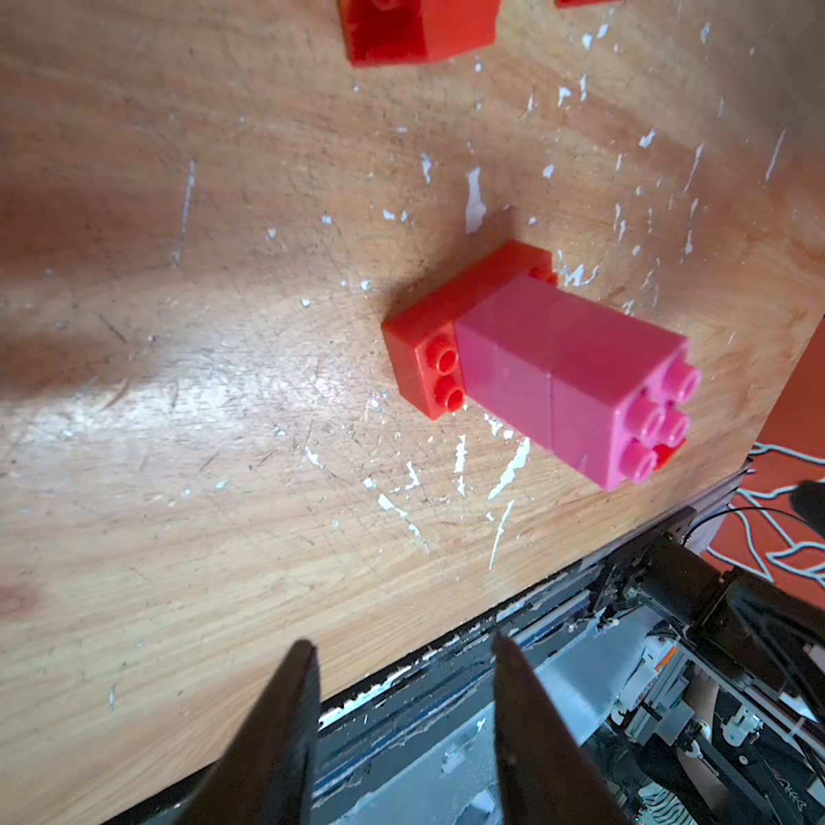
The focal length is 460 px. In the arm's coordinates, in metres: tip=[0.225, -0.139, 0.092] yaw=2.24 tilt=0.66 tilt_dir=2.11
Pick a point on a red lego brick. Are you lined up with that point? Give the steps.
Red lego brick: pixel (392, 29)
Going straight down, the gripper lands at: (253, 466)
Offset right in the image ≈ 0.040 m
Offset up in the image ≈ 0.104 m
Image right, in the arm's axes = (cos(yaw), sin(yaw)) = (cos(2.24), sin(2.24)) = (-0.620, 0.784)
Image up, in the arm's axes = (-sin(yaw), cos(yaw)) = (-0.784, -0.620)
Move = offset right · image right + offset up · image up = 0.040 · (-0.620, 0.784) + 0.104 · (-0.784, -0.620) = (-0.106, -0.033) m
Target = tip + move = (0.225, -0.139) + (-0.106, -0.033) = (0.119, -0.172) m
Length of the move = √((-0.106)² + (-0.033)²) = 0.111 m
Lined up (within 0.02 m)? 0.111 ≥ 0.02, so no
